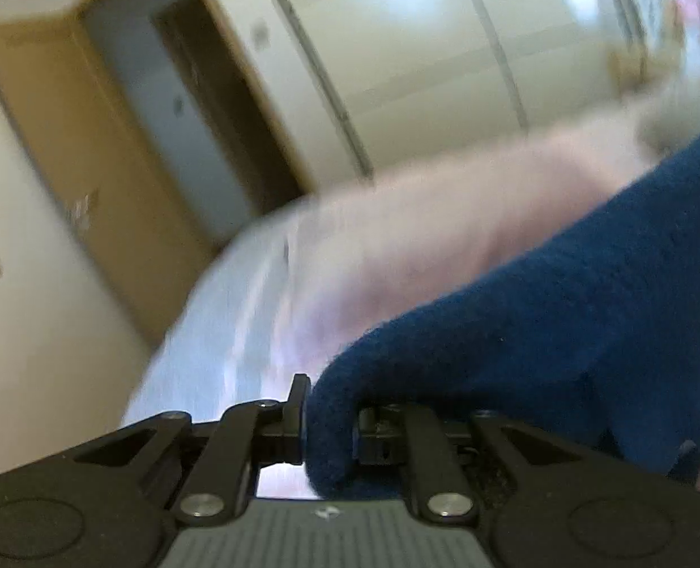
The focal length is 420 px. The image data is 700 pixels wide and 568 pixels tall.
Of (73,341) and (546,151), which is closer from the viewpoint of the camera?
(546,151)

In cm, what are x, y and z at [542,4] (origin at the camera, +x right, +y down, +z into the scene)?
(88.9, -126.8, 144.4)

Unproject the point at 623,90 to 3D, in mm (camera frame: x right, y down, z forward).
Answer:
(1329, -937, 1550)

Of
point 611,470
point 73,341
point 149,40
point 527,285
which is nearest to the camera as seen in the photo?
point 611,470

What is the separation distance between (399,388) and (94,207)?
2004 millimetres

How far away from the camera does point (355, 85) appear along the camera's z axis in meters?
1.756

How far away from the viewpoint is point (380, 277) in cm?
67.3

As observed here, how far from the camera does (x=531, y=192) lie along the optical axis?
66.9 centimetres

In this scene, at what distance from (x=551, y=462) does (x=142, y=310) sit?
2.013 meters

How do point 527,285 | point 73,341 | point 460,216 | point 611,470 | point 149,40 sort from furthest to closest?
1. point 149,40
2. point 73,341
3. point 460,216
4. point 527,285
5. point 611,470

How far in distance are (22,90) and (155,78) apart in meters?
0.921

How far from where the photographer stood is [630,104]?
997 mm

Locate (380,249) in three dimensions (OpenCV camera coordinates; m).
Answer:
(0.052, -0.058, 0.703)

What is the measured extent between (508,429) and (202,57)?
2.548m

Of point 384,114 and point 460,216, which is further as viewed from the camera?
point 384,114

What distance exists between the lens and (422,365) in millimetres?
105

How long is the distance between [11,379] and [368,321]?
4.378 feet

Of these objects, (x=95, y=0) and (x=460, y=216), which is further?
(x=95, y=0)

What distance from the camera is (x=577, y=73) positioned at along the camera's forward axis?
1.593m

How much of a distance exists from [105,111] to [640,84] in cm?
265.2

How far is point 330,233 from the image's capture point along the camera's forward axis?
2.720 ft

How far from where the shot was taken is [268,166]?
2411 mm

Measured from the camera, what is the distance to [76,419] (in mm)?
1344
